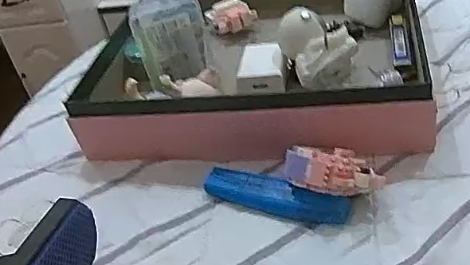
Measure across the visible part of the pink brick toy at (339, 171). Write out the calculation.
Real span ≈ 6.1 cm
Opposite edges: (284, 166), (381, 175)
Span in the image = √((381 − 284)² + (175 − 166)²) = 97 px
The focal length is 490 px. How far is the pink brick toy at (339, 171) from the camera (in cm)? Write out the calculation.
Depth = focal length × real span / span in the image = 490 × 6.1 / 97 = 30.8 cm
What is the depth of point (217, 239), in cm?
30.3
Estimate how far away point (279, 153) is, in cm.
35.6
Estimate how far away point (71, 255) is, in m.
0.096
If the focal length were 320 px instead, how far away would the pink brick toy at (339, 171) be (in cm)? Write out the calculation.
Depth = focal length × real span / span in the image = 320 × 6.1 / 97 = 20.1 cm
